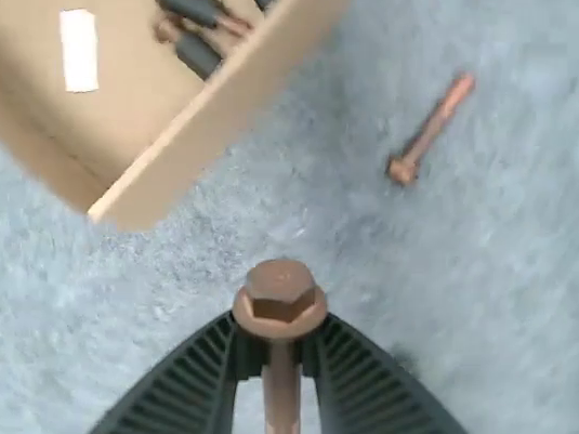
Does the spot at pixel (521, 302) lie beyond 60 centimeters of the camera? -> no
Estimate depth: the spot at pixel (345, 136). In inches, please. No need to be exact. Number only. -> 12
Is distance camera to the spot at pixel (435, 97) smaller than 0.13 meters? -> no
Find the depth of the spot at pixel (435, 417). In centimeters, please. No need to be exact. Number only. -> 9
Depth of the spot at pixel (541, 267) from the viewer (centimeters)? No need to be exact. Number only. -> 28
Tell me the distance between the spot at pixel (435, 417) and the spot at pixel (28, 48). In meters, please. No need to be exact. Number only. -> 0.34
